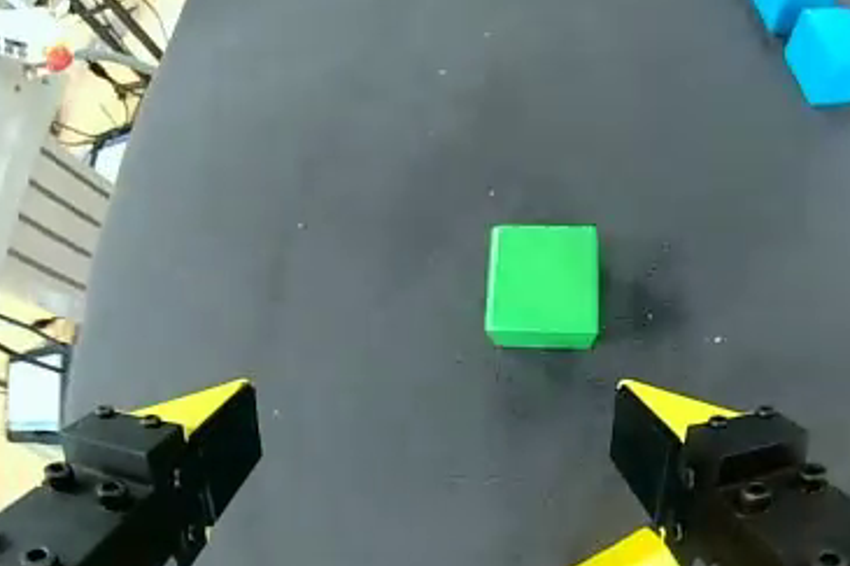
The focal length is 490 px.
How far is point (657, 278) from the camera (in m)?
0.151
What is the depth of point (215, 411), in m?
0.082
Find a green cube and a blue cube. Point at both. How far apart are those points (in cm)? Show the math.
Green cube: at (543, 266), depth ~ 12.9 cm
Blue cube: at (834, 57), depth ~ 14.0 cm
Gap in the image plane ~ 14.4 cm
Depth gap = 14.0 - 12.9 = 1.1 cm
Total distance = sqrt(gap in the image plane**2 + depth gap**2) = sqrt(14.4**2 + 1.1**2) = 14.4 cm
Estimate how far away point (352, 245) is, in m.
0.178
